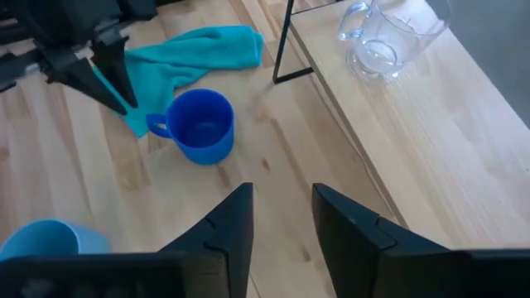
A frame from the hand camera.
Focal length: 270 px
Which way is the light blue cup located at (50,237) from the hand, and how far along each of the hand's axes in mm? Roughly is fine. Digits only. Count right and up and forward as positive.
(-255, -148, +155)
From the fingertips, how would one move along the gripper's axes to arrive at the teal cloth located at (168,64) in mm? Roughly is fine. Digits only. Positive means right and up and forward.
(-171, +27, +376)
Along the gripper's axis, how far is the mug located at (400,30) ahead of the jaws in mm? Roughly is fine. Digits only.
170
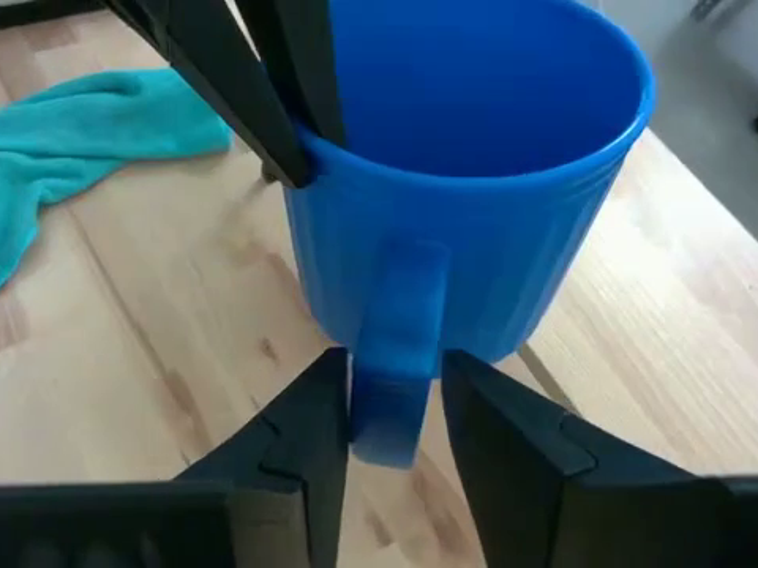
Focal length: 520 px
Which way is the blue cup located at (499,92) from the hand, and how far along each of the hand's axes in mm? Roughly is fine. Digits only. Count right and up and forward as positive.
(+29, +55, +59)
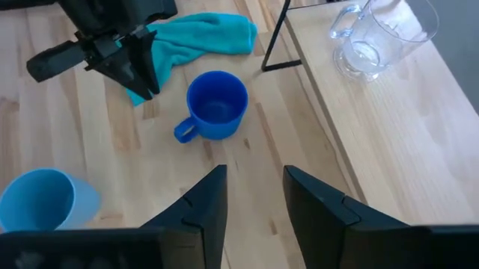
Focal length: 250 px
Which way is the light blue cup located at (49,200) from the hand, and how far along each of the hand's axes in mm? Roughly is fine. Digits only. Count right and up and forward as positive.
(-266, -143, +177)
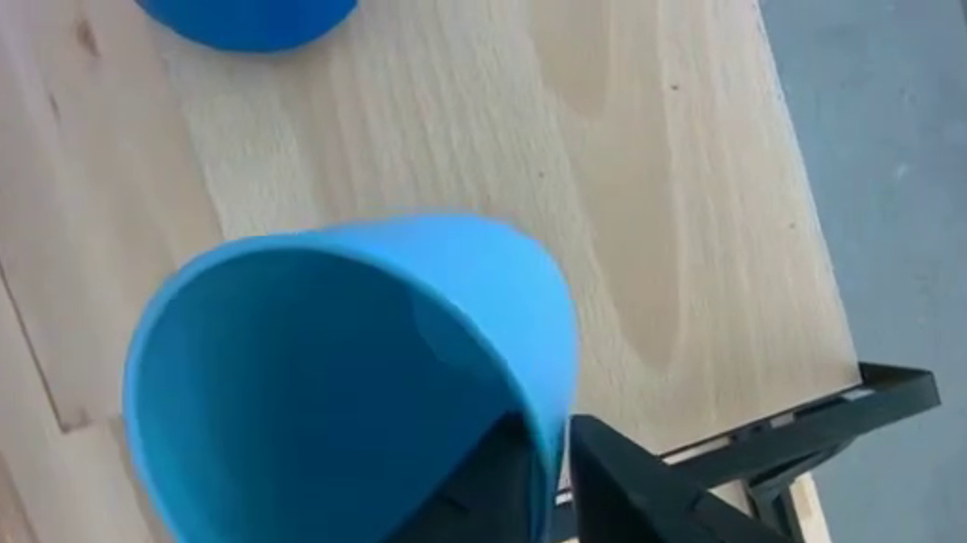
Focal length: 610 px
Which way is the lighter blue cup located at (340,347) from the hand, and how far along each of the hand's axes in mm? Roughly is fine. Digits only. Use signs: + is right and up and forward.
(-49, +3, +36)
